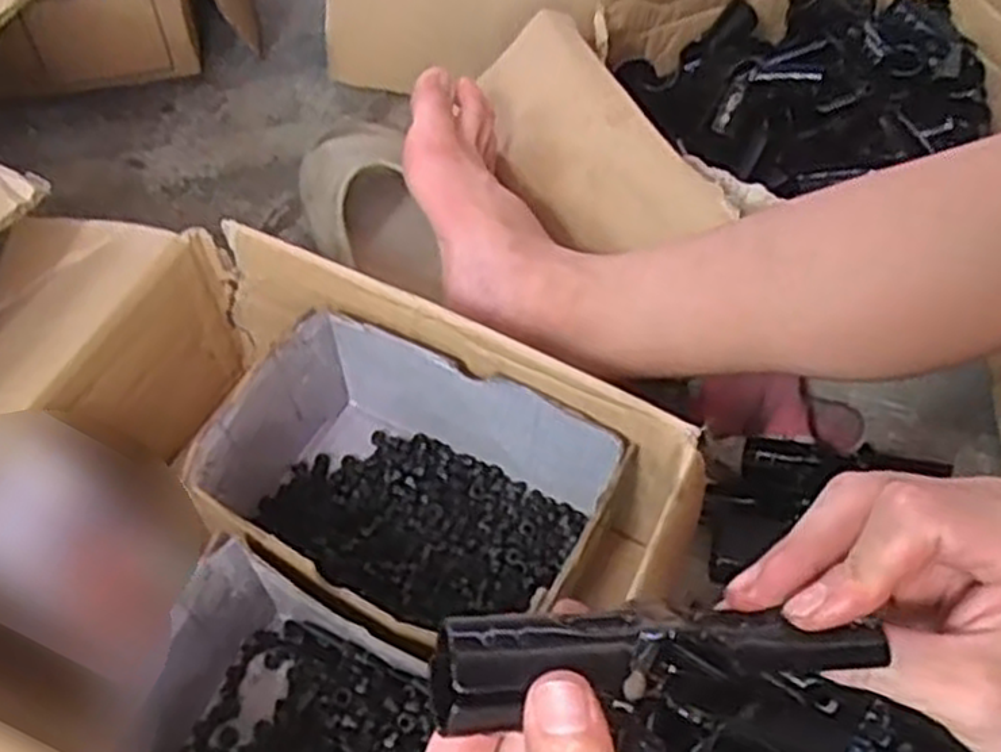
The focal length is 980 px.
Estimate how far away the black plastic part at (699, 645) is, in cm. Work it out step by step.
Edges: (431, 685), (886, 636)
Actual span ≈ 13.1 cm
Apparent span = √((886 − 431)² + (685 − 636)²) = 458 px
Depth = focal length × actual span / apparent span = 980 × 13.1 / 458 = 28.0 cm
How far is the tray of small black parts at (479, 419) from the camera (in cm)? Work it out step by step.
Edges: (273, 351), (601, 527)
Actual span ≈ 21.3 cm
Apparent span = √((601 − 273)² + (527 − 351)²) = 372 px
Depth = focal length × actual span / apparent span = 980 × 21.3 / 372 = 56.1 cm
